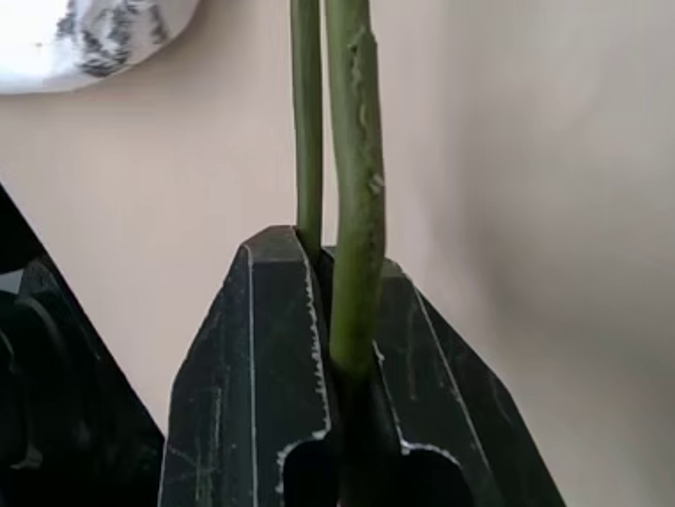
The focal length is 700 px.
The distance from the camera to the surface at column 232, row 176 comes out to 153 millimeters.
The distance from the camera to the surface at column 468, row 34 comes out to 110 millimeters.
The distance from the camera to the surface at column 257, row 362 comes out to 65 millimeters.
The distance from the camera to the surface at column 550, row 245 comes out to 109 millimeters.
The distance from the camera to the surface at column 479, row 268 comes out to 119 millimeters.
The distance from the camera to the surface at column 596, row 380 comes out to 109 millimeters.
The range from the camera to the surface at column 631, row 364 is 105 millimeters.
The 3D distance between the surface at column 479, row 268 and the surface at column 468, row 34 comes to 38 millimeters.
